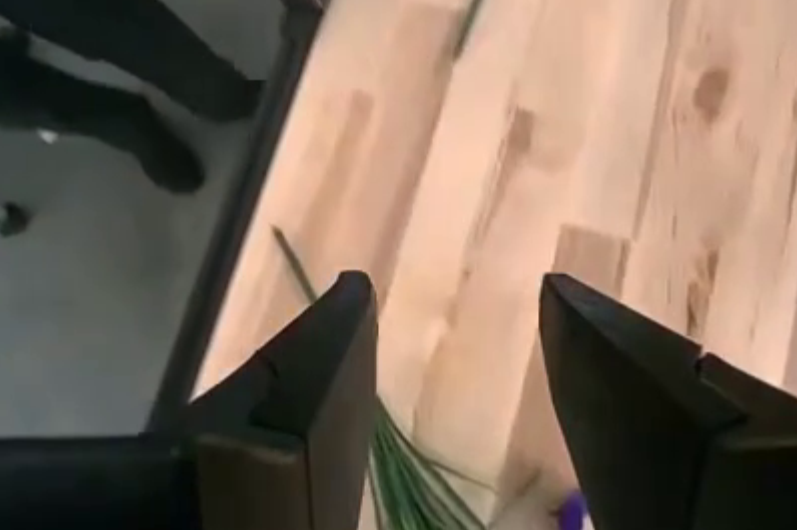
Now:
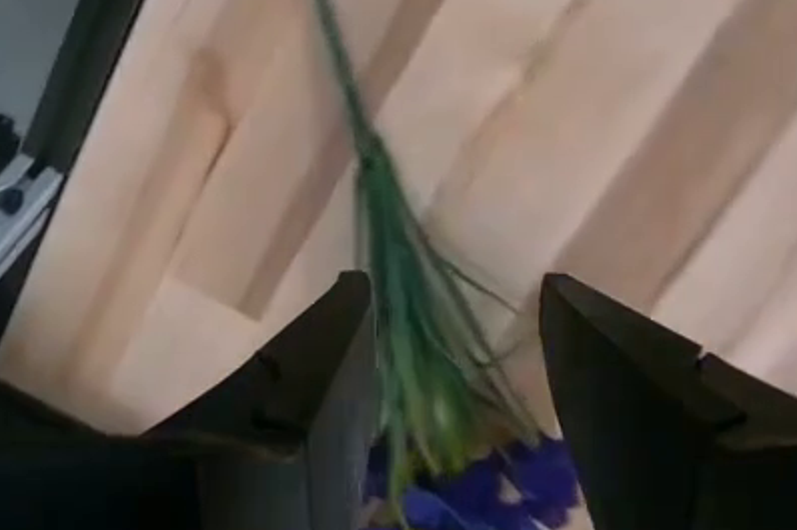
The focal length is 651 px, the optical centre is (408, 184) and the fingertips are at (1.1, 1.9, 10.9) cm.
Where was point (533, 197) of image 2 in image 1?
[477, 401]
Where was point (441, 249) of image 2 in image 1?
[426, 453]
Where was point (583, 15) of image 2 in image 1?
[472, 279]
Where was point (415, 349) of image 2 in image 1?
out of view
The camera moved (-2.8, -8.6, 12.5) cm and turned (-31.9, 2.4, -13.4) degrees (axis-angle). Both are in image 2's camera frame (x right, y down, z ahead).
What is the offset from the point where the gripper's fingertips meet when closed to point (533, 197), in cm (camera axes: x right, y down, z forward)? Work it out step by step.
Same point in image 1: (477, 401)
Lens distortion: small
Corrected for the turn = (477, 401) rotated by (31.9, -2.4, 13.4) degrees = (439, 38)
Shift in y = 38 - 197 = -159 px
Pixels from centre = 38 - 184 = -146 px
Depth = (focal length · move down - pixels from centre · move ahead) / shift = (651 · (-8.6) - (-146) · 12.5) / (-159) = (-5598.6 - (-1825)) / (-159) = -3773.6 / (-159) = 23.7 cm
Right of the camera = (x - centre x) · depth / focal length = (533 - 408) · 23.7 / 651 = 4.6 cm
Down from the camera = (y - centre y) · depth / focal length = (197 - 184) · 23.7 / 651 = 0.5 cm
Offset = (right, down, depth) - fingertips = (4.6, 0.5, 23.7) - (1.1, 1.9, 10.9) = (3.5, -1.4, 12.8) cm
Would the fingertips close on that exact spot? no
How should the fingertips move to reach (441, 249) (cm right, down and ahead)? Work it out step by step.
Same point in image 1: (426, 453)
Lens distortion: small
Corrected for the turn = (426, 453) rotated by (31.9, -2.4, 13.4) degrees = (381, 73)
Shift in y = 73 - 249 = -176 px
Pixels from centre = 73 - 184 = -111 px
Depth = (focal length · move down - pixels from centre · move ahead) / shift = (651 · (-8.6) - (-111) · 12.5) / (-176) = (-5598.6 - (-1387.5)) / (-176) = -4211.1 / (-176) = 23.9 cm
Right of the camera = (x - centre x) · depth / focal length = (441 - 408) · 23.9 / 651 = 1.2 cm
Down from the camera = (y - centre y) · depth / focal length = (249 - 184) · 23.9 / 651 = 2.4 cm
Offset = (right, down, depth) - fingertips = (1.2, 2.4, 23.9) - (1.1, 1.9, 10.9) = (0.1, 0.5, 13.0) cm
Would the fingertips close on that exact spot? no
